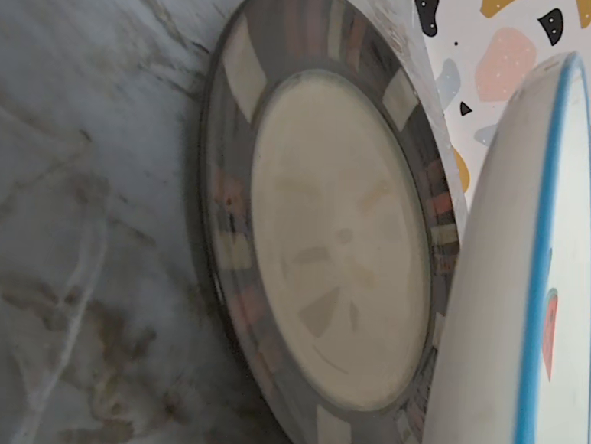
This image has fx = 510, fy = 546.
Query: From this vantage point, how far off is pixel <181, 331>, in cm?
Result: 18.8
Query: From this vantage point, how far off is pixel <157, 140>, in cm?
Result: 19.6
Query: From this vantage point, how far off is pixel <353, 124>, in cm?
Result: 27.8
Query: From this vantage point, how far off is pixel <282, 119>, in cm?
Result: 22.9
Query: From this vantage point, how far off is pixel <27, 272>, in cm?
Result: 15.6
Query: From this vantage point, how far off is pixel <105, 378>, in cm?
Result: 16.5
